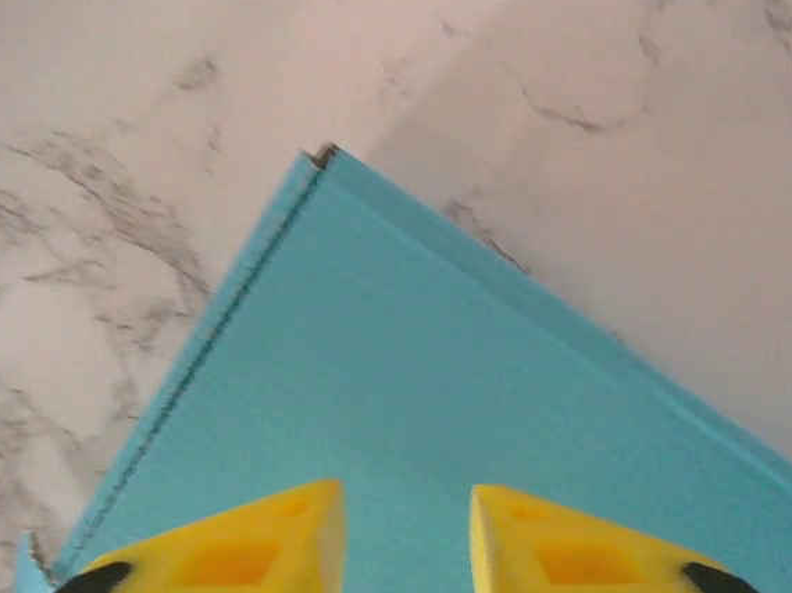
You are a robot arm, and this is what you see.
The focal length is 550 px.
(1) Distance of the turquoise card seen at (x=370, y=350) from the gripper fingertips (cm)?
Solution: Distance from the claw tips to the turquoise card seen at (x=370, y=350) is estimated at 3.7 centimetres.
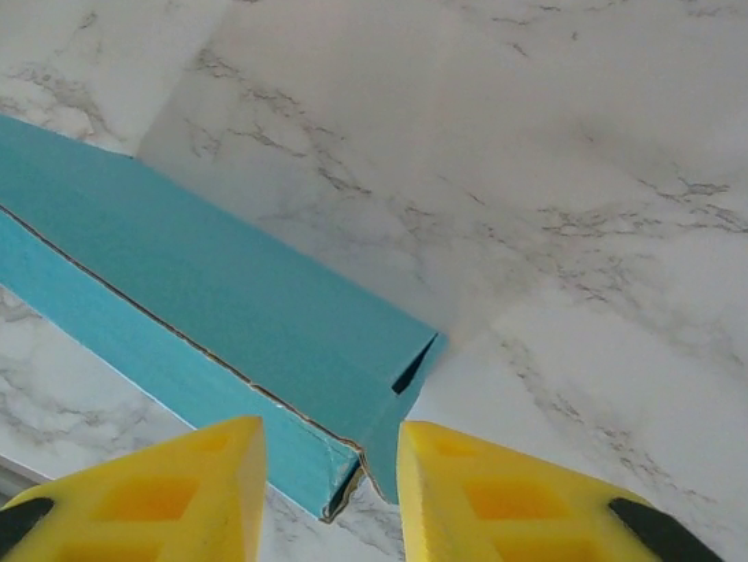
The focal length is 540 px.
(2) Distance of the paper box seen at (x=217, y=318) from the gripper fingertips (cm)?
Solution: Distance from the claw tips to the paper box seen at (x=217, y=318) is estimated at 6.3 centimetres.
